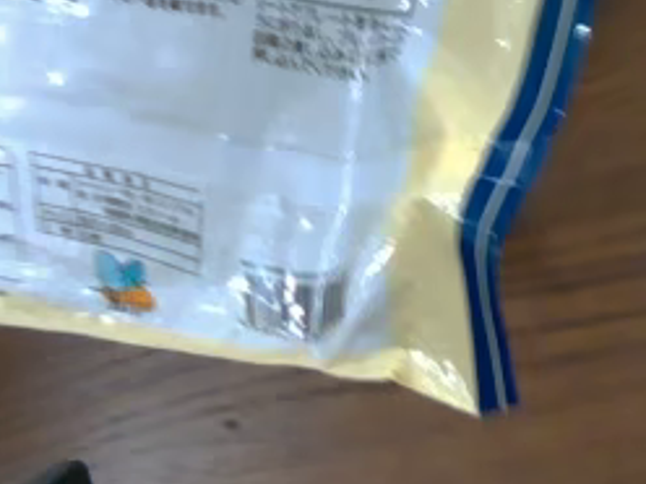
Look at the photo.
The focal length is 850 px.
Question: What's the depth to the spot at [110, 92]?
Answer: 0.172 m from the camera.

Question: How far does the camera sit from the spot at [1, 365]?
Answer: 0.254 m or so.

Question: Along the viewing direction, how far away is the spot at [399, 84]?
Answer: Depth: 0.164 m.

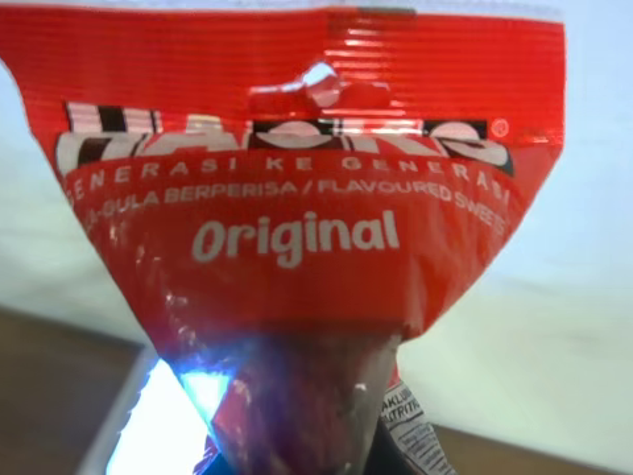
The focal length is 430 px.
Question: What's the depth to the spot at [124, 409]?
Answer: 0.275 m from the camera.

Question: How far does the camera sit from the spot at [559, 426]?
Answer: 0.267 m or so.

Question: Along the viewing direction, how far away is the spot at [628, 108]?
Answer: Depth: 0.165 m.

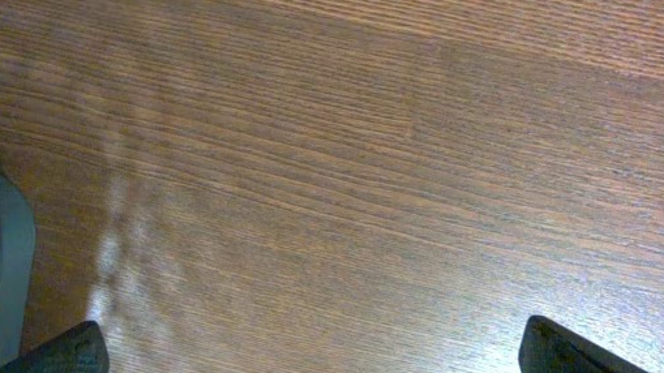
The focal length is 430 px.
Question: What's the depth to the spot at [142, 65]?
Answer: 0.231 m from the camera.

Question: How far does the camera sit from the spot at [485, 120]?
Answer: 0.223 m or so.

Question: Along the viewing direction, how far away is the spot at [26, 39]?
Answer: Depth: 0.234 m.

